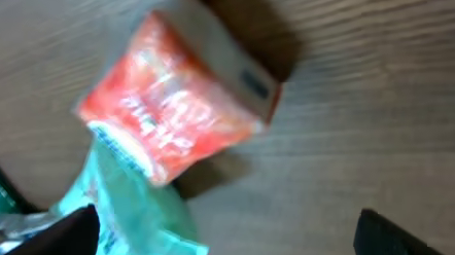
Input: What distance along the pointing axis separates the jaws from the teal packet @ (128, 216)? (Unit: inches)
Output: To be level with the teal packet @ (128, 216), the gripper must still advance 2 in.
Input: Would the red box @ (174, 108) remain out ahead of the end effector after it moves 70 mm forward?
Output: No
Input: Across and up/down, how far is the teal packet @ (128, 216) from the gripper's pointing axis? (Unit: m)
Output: The in-plane displacement from the gripper axis to the teal packet @ (128, 216) amounts to 0.05 m left and 0.04 m down.
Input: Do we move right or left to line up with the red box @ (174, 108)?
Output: The lateral correction needed for the red box @ (174, 108) is to the left.
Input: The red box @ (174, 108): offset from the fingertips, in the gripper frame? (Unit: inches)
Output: In the gripper's frame, the offset from the fingertips to the red box @ (174, 108) is 1 in left, 1 in up and 1 in forward.
